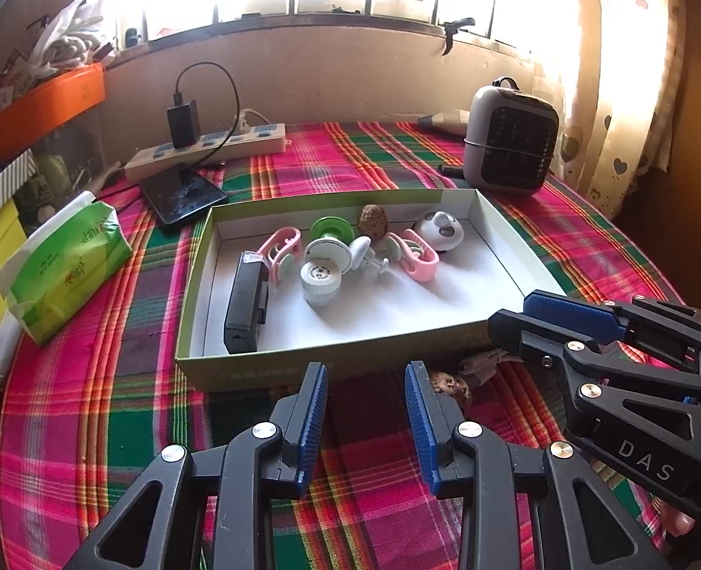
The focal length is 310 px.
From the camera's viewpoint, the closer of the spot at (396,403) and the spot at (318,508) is the spot at (318,508).
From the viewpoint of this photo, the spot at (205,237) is 21.0 cm away.
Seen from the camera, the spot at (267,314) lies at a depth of 19.9 cm.
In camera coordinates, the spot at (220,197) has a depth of 29.3 cm.
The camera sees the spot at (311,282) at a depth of 19.5 cm.
